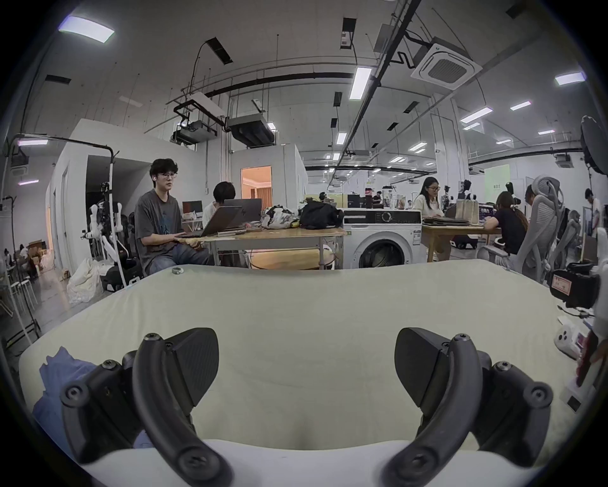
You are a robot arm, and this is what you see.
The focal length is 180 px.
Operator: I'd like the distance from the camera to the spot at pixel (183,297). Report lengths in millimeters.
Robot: Estimated at 542 millimeters.
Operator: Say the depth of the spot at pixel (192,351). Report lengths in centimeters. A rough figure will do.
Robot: Estimated at 7 centimeters.
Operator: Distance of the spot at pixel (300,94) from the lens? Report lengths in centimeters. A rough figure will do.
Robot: Roughly 483 centimeters.
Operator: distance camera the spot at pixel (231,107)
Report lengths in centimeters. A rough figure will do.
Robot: Looks like 454 centimeters.
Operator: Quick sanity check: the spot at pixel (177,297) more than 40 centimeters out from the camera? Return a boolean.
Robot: true
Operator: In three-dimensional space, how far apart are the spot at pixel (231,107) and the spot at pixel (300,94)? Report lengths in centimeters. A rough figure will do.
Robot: Straight line: 237 centimeters.
